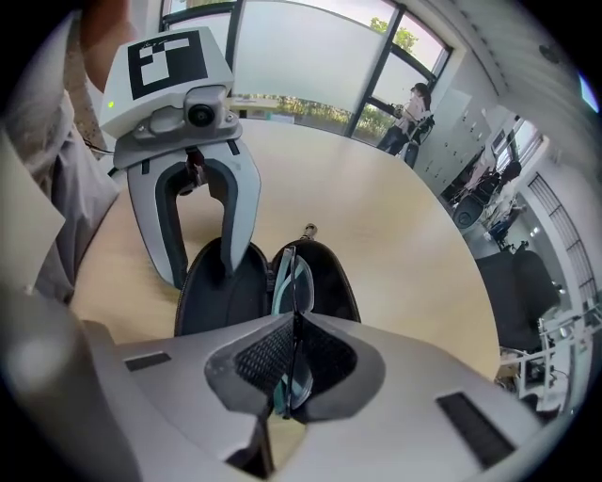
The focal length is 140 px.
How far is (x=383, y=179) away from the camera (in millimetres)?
383

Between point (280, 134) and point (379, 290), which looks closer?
point (379, 290)

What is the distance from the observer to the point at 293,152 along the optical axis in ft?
1.115

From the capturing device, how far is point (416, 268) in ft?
0.718

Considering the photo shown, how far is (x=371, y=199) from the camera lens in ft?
0.981

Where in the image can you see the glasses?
(293, 274)

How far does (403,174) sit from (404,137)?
1.498 meters

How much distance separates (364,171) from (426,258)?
0.290m

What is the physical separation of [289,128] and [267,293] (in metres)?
0.587

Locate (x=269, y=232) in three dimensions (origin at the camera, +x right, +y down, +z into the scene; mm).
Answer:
(-42, -18, 195)

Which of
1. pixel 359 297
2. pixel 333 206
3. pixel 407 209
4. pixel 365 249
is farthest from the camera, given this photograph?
pixel 407 209

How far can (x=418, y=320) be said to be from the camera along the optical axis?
6.52 inches

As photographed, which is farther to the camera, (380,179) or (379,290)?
(380,179)

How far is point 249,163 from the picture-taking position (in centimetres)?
10.8

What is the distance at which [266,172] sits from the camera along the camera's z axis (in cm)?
26.8

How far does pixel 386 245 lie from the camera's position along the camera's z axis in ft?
0.760

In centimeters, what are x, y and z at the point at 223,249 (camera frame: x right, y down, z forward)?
(-6.1, 0.3, 10.5)

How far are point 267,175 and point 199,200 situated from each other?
13.5cm
